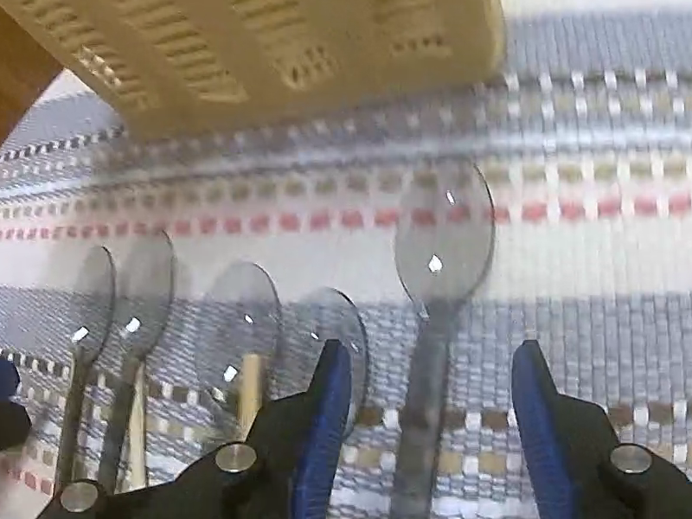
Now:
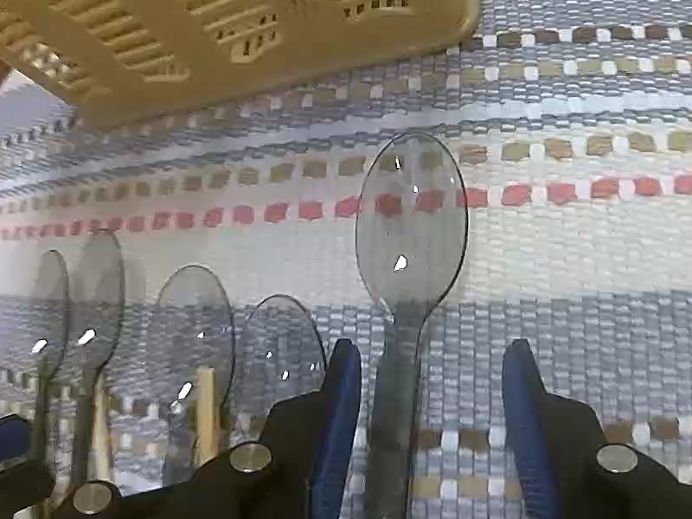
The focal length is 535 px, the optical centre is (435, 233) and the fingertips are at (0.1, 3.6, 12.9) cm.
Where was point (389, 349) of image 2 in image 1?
[420, 340]
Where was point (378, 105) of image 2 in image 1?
[414, 131]
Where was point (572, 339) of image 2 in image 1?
[580, 334]
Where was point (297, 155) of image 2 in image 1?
[340, 171]
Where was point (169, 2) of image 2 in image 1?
[236, 27]
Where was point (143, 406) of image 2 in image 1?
[182, 393]
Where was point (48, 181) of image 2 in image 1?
[92, 185]
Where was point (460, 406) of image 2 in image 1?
[483, 391]
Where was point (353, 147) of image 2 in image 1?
[392, 167]
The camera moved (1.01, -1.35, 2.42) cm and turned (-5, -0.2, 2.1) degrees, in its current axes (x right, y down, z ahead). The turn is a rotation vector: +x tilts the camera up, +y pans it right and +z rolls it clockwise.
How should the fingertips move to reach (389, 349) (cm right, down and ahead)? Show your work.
Same point in image 1: (420, 340)
Lens distortion: small
Corrected for the turn = (420, 340) rotated by (5, 0.2, -2.1) degrees = (425, 293)
Shift in y = 293 − 349 = -56 px
Pixels from centre = 293 − 233 = 60 px
Depth = (focal length × move down − pixels from centre × move ahead) ÷ shift = (535 × (-1.35) − 60 × 2.42) ÷ (-56) = (-722.25 − 145.2) ÷ (-56) = -867.45 ÷ (-56) = 15.5 cm
Right of the camera = (x − centre x) × depth ÷ focal length = (389 − 435) × 15.5 ÷ 535 = -1.3 cm
Down from the camera = (y − centre y) × depth ÷ focal length = (349 − 233) × 15.5 ÷ 535 = 3.4 cm
From the fingertips = (right, down, depth) − fingertips = (-1.3, 3.4, 15.5) − (0.1, 3.6, 12.9) = (-1.4, -0.2, 2.6) cm
Would the fingertips close on that exact spot? no
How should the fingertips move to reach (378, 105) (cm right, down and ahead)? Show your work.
Same point in image 1: (414, 131)
Lens distortion: small
Corrected for the turn = (414, 131) rotated by (5, 0.2, -2.1) degrees = (411, 83)
Shift in x = 411 − 378 = 33 px
Pixels from centre = 411 − 435 = -24 px
Depth = (focal length × move right − pixels from centre × move ahead) ÷ shift = (535 × 1.01 − (-24) × 2.42) ÷ 33 = (540.35 − (-58.08)) ÷ 33 = 598.43 ÷ 33 = 18.1 cm
Right of the camera ≈ -2.0 cm
Down from the camera ≈ -4.5 cm
From the fingertips = (right, down, depth) − fingertips = (-2.0, -4.5, 18.1) − (0.1, 3.6, 12.9) = (-2.1, -8.1, 5.2) cm
Would the fingertips close on that exact spot? no
